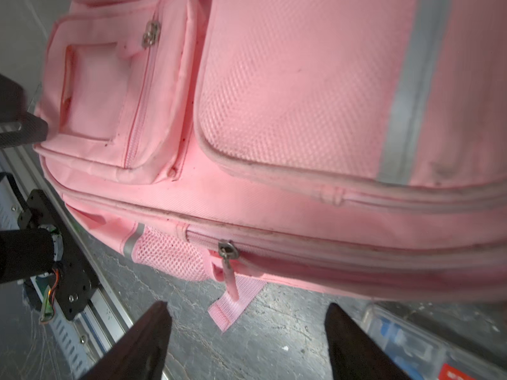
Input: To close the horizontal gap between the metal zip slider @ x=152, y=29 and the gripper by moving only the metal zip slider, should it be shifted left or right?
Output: right
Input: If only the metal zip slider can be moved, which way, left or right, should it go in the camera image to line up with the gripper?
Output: right
